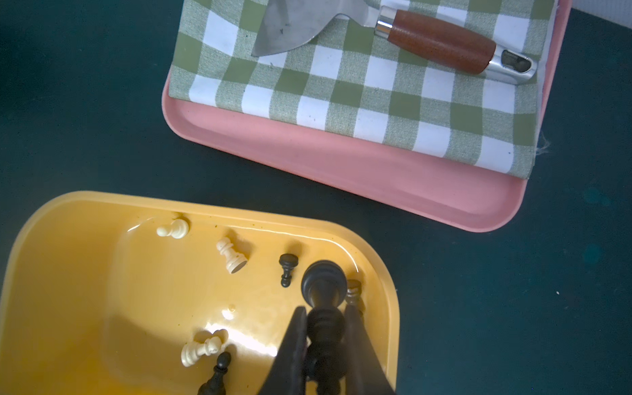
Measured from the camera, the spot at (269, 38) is 20.0 centimeters away.
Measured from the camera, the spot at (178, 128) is 20.0 centimeters away.
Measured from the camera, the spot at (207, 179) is 21.5 centimeters away.
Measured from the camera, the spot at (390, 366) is 12.7 centimeters away.
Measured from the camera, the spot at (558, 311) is 18.2 centimeters away.
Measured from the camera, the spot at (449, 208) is 18.3 centimeters away.
